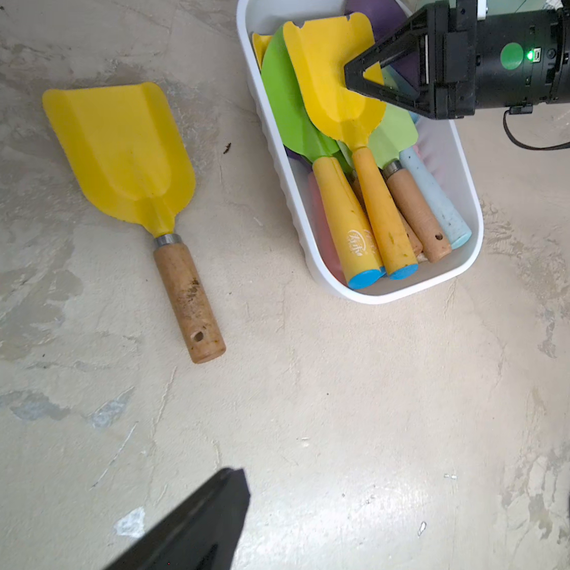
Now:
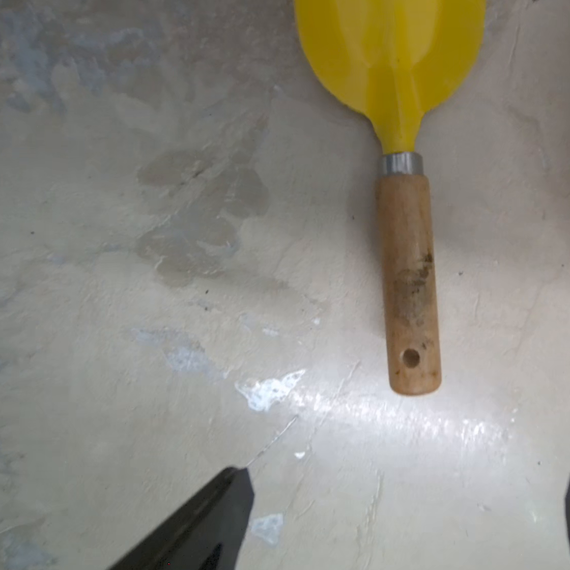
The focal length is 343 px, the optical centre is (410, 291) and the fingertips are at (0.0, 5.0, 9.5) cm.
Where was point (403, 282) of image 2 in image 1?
[181, 297]
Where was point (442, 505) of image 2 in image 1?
[271, 448]
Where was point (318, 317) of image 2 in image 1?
[137, 347]
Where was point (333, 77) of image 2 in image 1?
[110, 207]
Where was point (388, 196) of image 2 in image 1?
[160, 257]
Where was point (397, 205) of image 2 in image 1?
[167, 260]
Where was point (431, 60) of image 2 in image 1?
[173, 190]
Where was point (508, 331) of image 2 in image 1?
[274, 317]
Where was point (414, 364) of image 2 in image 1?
[200, 338]
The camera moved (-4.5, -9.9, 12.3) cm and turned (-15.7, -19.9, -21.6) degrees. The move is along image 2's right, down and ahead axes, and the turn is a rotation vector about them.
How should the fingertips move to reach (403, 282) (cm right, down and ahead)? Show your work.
Same point in image 1: (181, 297)
Lens distortion: small
Corrected for the turn = (181, 297) rotated by (15.7, 19.9, 21.6) degrees = (344, 151)
Disparity in y = 151 − 282 = -131 px
Pixels from centre = 151 − 291 = -140 px
Depth = (focal length × move down − pixels from centre × move ahead) ÷ disparity = (343 × (-9.9) − (-140) × 12.3) ÷ (-131) = (-3395.7 − (-1722)) ÷ (-131) = -1673.7 ÷ (-131) = 12.8 cm
Right of the camera = (x − centre x) × depth ÷ focal length = (403 − 410) × 12.8 ÷ 343 = -0.3 cm
Down from the camera = (y − centre y) × depth ÷ focal length = (282 − 291) × 12.8 ÷ 343 = -0.3 cm
Offset = (right, down, depth) − fingertips = (-0.3, -0.3, 12.8) − (0.0, 5.0, 9.5) = (-0.3, -5.3, 3.3) cm
Between the fingers? no
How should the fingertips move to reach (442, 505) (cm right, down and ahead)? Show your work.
Same point in image 1: (271, 448)
Lens distortion: small
Corrected for the turn = (271, 448) rotated by (15.7, 19.9, 21.6) degrees = (376, 306)
Disparity in y = 306 − 505 = -199 px
Pixels from centre = 306 − 291 = 15 px
Depth = (focal length × move down − pixels from centre × move ahead) ÷ disparity = (343 × (-9.9) − 15 × 12.3) ÷ (-199) = (-3395.7 − 184.5) ÷ (-199) = -3580.2 ÷ (-199) = 18.0 cm
Right of the camera ≈ 1.7 cm
Down from the camera ≈ 10.6 cm
Offset = (right, down, depth) − fingertips = (1.7, 10.6, 18.0) − (0.0, 5.0, 9.5) = (1.7, 5.6, 8.5) cm
Between the fingers? no
